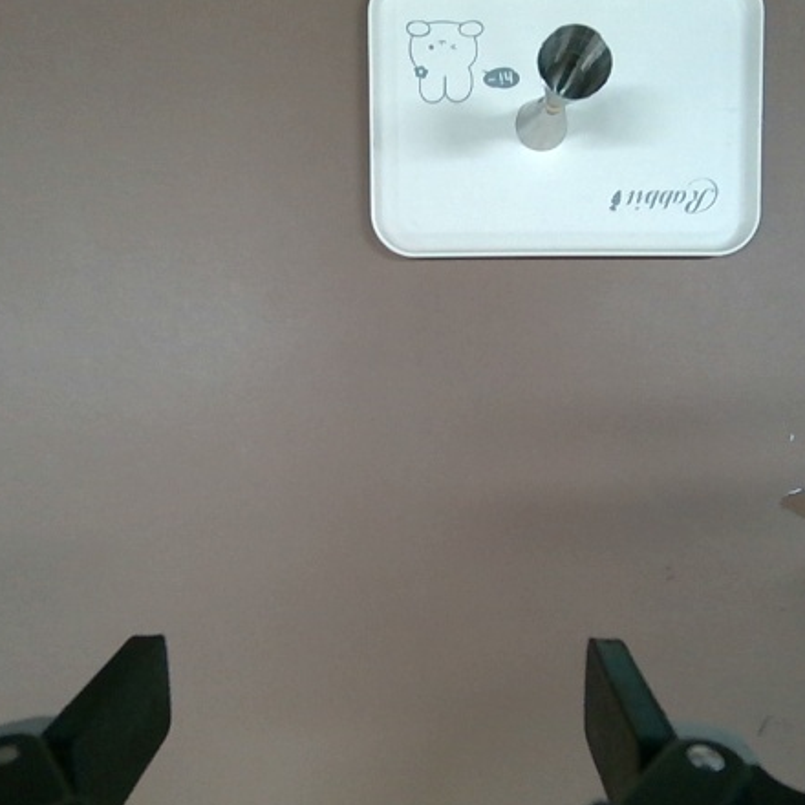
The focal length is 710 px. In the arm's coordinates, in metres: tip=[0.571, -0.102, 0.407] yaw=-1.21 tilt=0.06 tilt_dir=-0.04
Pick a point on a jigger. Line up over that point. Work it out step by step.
Jigger: pixel (575, 59)
Where the gripper would land: (397, 474)
Gap right in the picture: about 0.117 m
Gap up in the picture: about 0.273 m
Picture right, in the arm's axes = (cos(yaw), sin(yaw)) = (cos(-1.21), sin(-1.21)) = (0.353, -0.936)
Picture up, in the arm's axes = (-sin(yaw), cos(yaw)) = (0.936, 0.353)
Move = gap right * picture right + gap up * picture up = 0.117 * (0.353, -0.936) + 0.273 * (0.936, 0.353) = (0.297, -0.013) m
New position = tip + move = (0.571, -0.102) + (0.297, -0.013) = (0.868, -0.115) m
Length of the move = sqrt(0.297^2 + (-0.013)^2) = 0.297 m
Lined up to begin with (within 0.02 m)? 0.297 >= 0.02, so no
